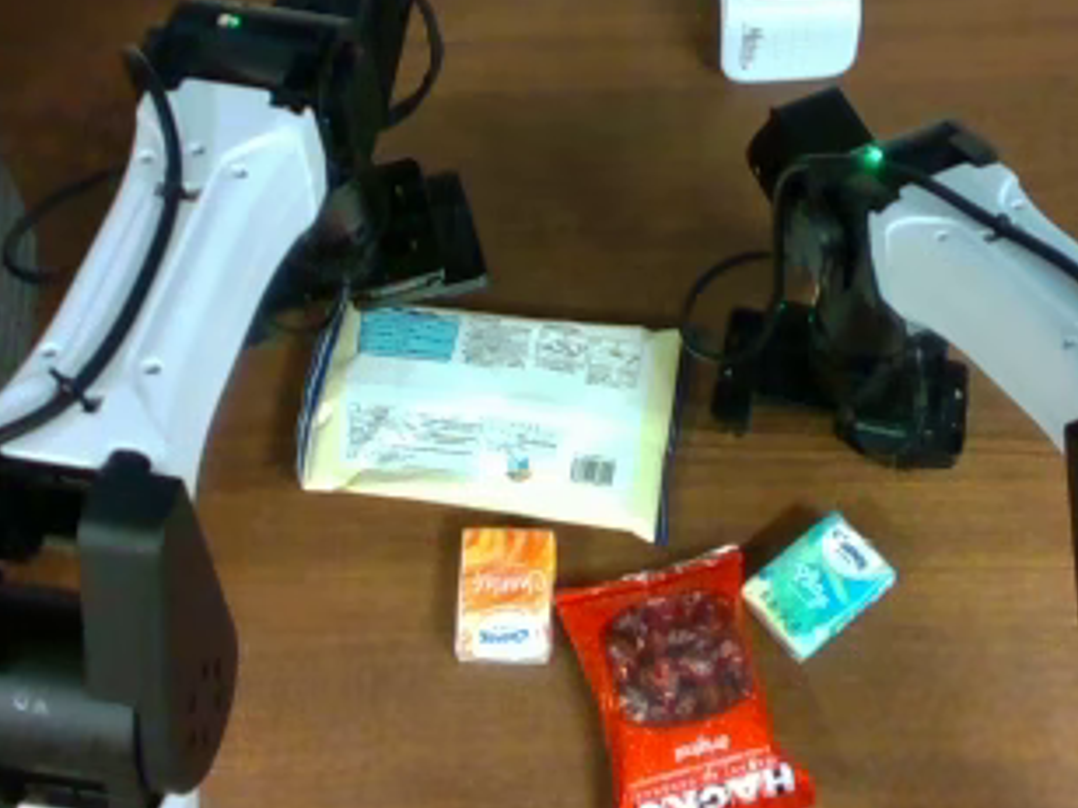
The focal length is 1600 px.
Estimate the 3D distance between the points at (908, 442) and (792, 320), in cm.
9.2
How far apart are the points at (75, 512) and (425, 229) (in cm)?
31.6
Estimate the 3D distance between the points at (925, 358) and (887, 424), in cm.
4.8
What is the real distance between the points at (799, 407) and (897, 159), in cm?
18.7
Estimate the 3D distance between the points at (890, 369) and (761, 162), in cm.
12.4
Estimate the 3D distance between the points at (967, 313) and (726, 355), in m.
0.26
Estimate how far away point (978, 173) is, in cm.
67.7
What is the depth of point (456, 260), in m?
0.81
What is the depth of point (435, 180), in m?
0.84
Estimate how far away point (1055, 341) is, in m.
0.58
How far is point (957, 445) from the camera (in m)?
0.87
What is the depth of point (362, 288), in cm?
78.6
